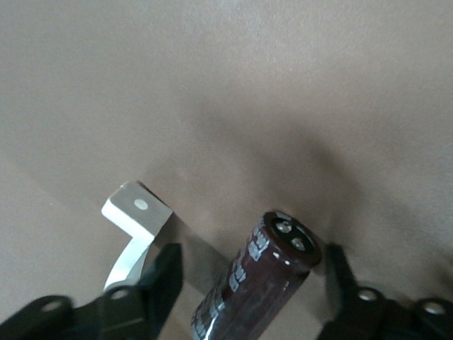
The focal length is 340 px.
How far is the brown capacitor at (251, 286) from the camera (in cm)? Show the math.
True size ≈ 2.7 cm
Edges: (227, 269), (282, 308)
Apparent size = sqrt((282 - 227)^2 + (308 - 269)^2) = 67 px
Depth = focal length * true size / apparent size = 340 * 2.7 / 67 = 13.7 cm
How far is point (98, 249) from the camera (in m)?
0.17
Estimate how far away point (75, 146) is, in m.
0.17
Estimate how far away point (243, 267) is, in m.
0.14
